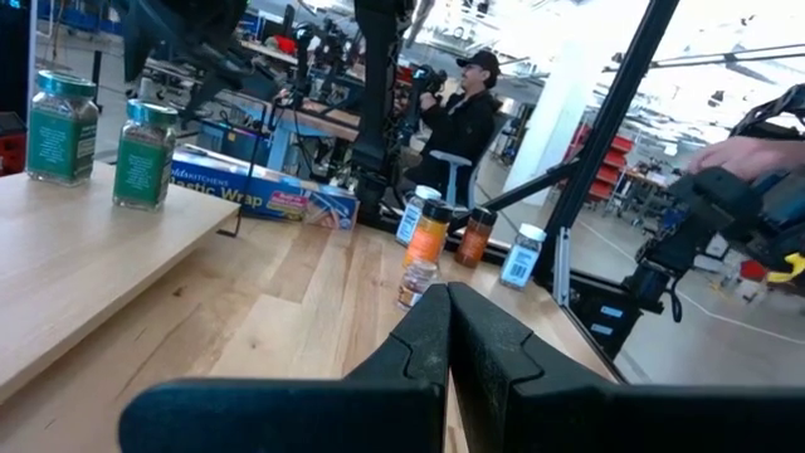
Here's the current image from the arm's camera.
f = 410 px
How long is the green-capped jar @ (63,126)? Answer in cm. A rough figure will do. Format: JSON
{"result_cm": 11}
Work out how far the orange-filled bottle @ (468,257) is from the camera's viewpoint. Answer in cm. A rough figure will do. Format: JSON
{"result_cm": 73}
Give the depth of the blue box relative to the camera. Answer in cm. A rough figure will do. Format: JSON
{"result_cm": 65}
